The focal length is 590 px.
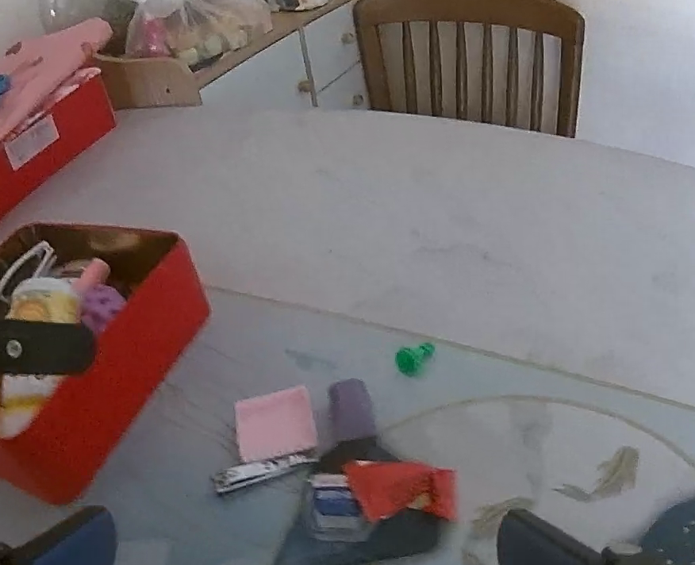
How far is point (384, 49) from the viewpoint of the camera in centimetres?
117.1

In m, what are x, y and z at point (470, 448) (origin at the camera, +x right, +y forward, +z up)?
(0.066, 0.300, -0.087)

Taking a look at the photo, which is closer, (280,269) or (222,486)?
(222,486)

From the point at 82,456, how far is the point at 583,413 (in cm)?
28.7

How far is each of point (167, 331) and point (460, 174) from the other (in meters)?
0.289

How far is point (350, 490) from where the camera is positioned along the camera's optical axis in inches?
10.69

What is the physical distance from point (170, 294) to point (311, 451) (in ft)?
0.461

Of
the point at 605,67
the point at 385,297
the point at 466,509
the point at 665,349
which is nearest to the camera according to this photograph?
the point at 466,509

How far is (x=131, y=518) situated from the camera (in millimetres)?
290

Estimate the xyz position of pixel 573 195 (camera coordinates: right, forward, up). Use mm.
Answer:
(190, 472, 78)

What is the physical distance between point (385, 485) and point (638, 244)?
0.286m

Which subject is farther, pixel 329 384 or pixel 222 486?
pixel 329 384

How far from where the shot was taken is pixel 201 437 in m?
0.329

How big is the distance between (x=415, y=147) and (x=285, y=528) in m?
0.396

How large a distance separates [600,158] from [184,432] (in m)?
0.435

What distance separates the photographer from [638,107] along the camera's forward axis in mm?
1074

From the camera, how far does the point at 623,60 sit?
1.031m

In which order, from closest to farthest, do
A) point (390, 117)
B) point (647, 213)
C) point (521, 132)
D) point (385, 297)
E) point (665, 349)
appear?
point (665, 349) → point (385, 297) → point (647, 213) → point (521, 132) → point (390, 117)

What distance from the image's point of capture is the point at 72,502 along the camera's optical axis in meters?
0.301

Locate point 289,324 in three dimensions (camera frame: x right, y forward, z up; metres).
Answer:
(-0.039, 0.396, -0.028)

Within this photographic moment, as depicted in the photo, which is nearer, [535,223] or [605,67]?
[535,223]

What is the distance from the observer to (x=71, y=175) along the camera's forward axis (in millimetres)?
662

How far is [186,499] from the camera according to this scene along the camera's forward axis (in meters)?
0.296
